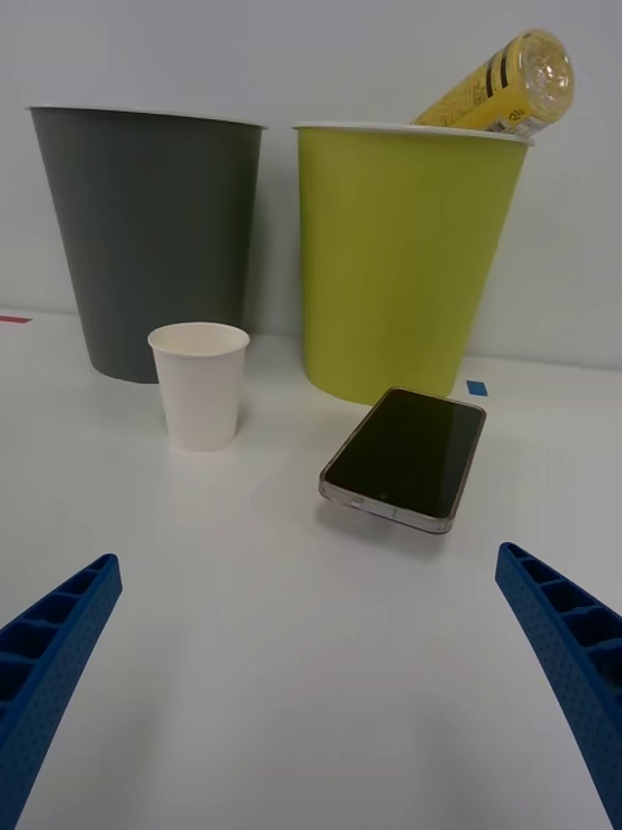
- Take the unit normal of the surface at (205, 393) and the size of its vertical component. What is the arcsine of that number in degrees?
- about 10 degrees
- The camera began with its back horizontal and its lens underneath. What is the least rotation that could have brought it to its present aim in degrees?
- about 63 degrees
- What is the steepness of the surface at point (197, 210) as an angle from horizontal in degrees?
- about 80 degrees
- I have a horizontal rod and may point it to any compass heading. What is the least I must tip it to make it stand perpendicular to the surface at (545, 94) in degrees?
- about 22 degrees
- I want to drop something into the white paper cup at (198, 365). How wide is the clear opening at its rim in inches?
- about 2.6 in
